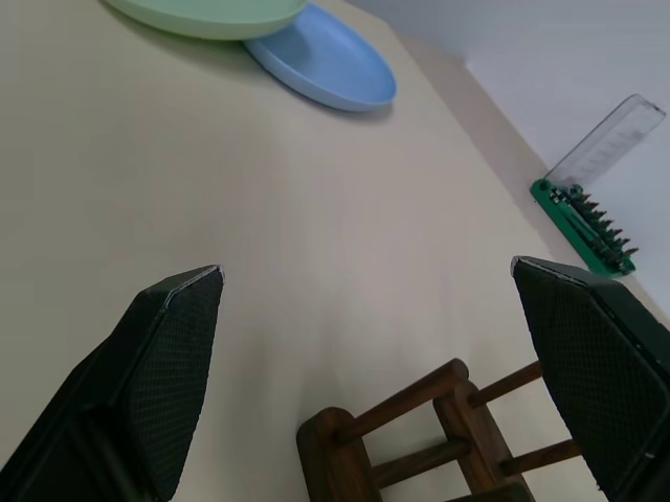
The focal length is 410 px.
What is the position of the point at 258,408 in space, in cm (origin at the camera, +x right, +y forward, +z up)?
(-3.3, 18.9, -7.2)

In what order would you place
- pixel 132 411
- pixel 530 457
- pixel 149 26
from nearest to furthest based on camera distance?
pixel 132 411 → pixel 530 457 → pixel 149 26

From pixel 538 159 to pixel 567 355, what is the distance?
678 mm

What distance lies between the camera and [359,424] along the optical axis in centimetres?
17.3

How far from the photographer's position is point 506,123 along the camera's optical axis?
27.17 inches

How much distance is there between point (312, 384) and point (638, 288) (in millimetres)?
554

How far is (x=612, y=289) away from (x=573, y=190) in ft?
2.052

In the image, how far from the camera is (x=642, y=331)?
0.063m

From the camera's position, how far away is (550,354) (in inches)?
3.38

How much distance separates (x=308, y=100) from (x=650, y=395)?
35.1 centimetres

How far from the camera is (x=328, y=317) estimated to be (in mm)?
240

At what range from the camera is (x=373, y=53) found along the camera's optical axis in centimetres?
47.6

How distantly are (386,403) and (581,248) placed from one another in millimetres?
466

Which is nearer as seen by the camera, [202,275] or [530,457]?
[202,275]

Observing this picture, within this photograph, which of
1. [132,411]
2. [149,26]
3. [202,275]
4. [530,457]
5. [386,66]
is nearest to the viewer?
[132,411]

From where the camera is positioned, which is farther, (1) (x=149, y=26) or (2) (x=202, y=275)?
(1) (x=149, y=26)

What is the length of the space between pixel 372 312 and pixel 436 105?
1.298 feet

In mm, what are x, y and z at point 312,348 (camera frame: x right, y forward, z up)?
(-10, 222, -52)

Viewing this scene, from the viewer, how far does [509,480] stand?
21.3 cm

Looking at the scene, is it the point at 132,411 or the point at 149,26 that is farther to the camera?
the point at 149,26

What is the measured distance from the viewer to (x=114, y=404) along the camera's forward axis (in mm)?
56

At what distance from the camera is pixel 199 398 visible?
85 millimetres

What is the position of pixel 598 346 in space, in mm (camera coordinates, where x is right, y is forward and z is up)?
(45, 69, -16)
